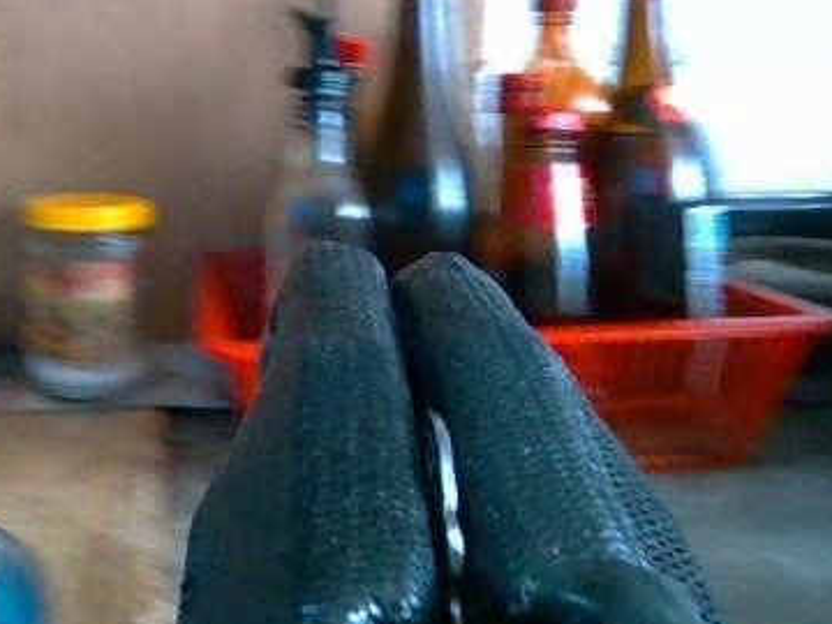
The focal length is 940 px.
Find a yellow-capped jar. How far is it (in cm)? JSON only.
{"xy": [84, 236], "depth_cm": 54.2}
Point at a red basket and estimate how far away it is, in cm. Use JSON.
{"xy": [689, 389], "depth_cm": 46.0}
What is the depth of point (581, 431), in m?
0.067
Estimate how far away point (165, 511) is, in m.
0.430
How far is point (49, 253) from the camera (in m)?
0.545
